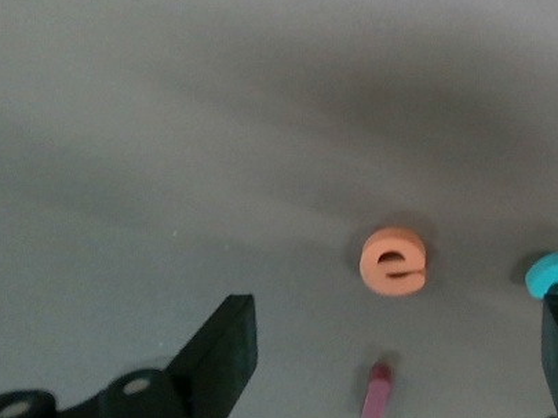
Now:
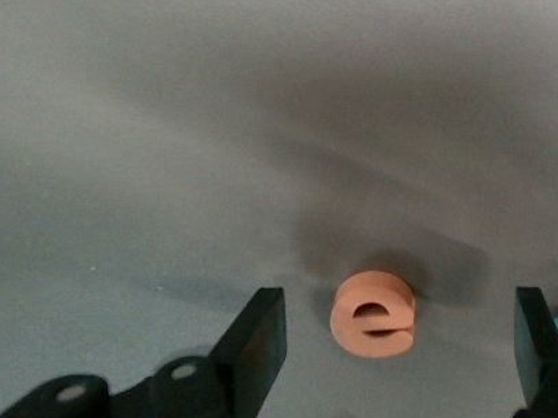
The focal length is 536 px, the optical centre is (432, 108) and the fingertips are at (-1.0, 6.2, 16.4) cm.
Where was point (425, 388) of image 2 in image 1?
[437, 321]
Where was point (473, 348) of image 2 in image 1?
[473, 287]
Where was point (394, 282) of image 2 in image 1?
[409, 234]
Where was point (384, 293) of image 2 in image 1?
[401, 244]
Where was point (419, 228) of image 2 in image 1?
[427, 193]
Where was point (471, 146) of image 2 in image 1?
[465, 128]
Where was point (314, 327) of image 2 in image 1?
[346, 273]
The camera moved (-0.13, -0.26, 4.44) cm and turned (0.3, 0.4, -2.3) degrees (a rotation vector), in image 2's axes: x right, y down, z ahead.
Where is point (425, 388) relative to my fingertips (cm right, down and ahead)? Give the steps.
Same point in image 1: (437, 321)
Lens distortion: small
Corrected for the turn = (437, 321) rotated by (-0.3, -0.4, 2.3) degrees = (425, 324)
Shift in y = 324 - 388 = -64 px
Pixels from centre = 324 - 108 = 216 px
Depth = (focal length * move down - pixels from centre * move ahead) / shift = (536 * (-0.26) - 216 * 4.44) / (-64) = (-139.36 - 959.04) / (-64) = -1098.4 / (-64) = 17.2 cm
Right of the camera = (x - centre x) * depth / focal length = (425 - 432) * 17.2 / 536 = -0.2 cm
Down from the camera = (y - centre y) * depth / focal length = (388 - 108) * 17.2 / 536 = 9.0 cm
From the fingertips = (right, down, depth) - fingertips = (-0.2, 9.0, 17.2) - (-1.0, 6.2, 16.4) = (0.8, 2.8, 0.8) cm
Would the fingertips close on that exact spot? no
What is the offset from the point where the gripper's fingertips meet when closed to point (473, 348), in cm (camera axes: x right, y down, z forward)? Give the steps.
Same point in image 1: (473, 287)
Lens distortion: small
Corrected for the turn = (473, 287) rotated by (-0.3, -0.4, 2.3) degrees = (462, 291)
Shift in y = 291 - 348 = -57 px
Pixels from centre = 291 - 108 = 183 px
Depth = (focal length * move down - pixels from centre * move ahead) / shift = (536 * (-0.26) - 183 * 4.44) / (-57) = (-139.36 - 812.52) / (-57) = -951.88 / (-57) = 16.7 cm
Right of the camera = (x - centre x) * depth / focal length = (473 - 432) * 16.7 / 536 = 1.3 cm
Down from the camera = (y - centre y) * depth / focal length = (348 - 108) * 16.7 / 536 = 7.5 cm
From the fingertips = (right, down, depth) - fingertips = (1.3, 7.5, 16.7) - (-1.0, 6.2, 16.4) = (2.3, 1.3, 0.3) cm
Would the fingertips close on that exact spot? maybe
